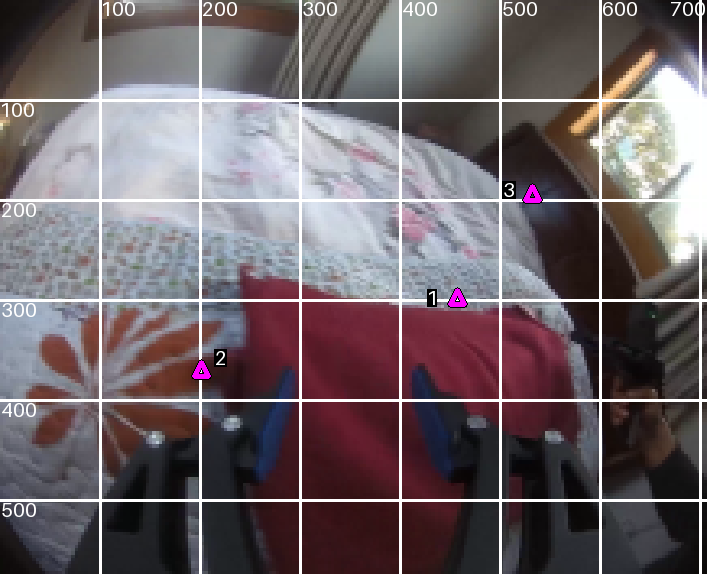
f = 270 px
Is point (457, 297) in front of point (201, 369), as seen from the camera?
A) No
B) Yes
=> A
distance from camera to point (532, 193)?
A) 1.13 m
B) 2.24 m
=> A
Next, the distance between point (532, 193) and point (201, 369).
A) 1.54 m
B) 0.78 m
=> A
